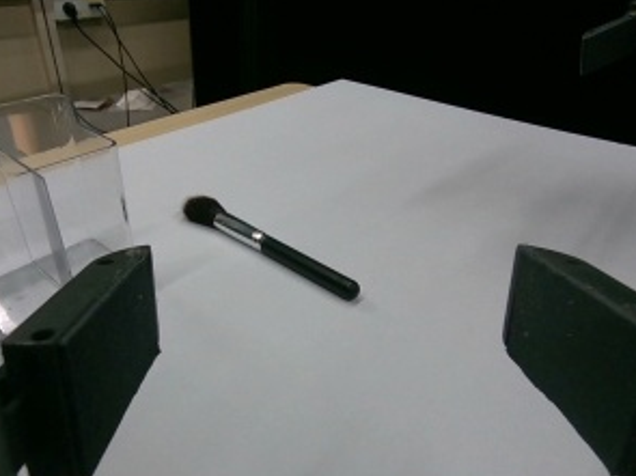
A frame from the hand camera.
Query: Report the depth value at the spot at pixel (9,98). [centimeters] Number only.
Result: 145.8
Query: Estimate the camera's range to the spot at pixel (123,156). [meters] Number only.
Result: 0.450
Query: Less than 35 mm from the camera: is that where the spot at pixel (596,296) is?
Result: no
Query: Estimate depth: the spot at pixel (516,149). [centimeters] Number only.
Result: 53.5
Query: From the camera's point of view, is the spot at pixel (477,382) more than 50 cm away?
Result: no
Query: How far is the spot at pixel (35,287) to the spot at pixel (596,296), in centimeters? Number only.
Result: 25.8
